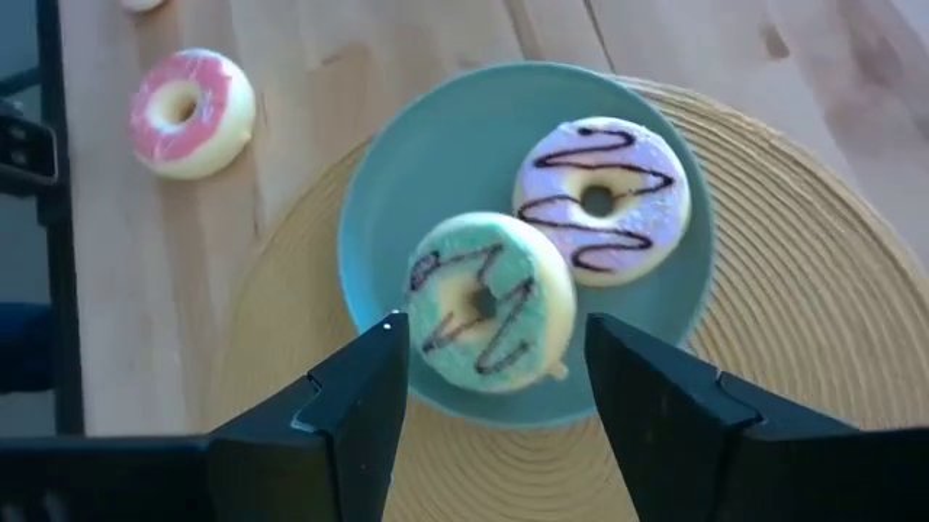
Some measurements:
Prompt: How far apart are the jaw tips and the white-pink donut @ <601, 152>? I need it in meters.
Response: 0.144

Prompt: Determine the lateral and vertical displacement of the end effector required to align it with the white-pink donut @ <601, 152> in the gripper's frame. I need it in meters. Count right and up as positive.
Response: (0.055, 0.024)

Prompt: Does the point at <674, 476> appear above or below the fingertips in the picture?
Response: below

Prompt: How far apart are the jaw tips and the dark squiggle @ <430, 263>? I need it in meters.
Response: 0.112

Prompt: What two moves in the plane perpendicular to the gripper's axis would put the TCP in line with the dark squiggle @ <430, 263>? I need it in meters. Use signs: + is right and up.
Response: (-0.025, -0.022)

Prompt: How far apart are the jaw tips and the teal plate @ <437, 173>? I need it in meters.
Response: 0.171

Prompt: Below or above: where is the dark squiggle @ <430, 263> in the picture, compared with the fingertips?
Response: above

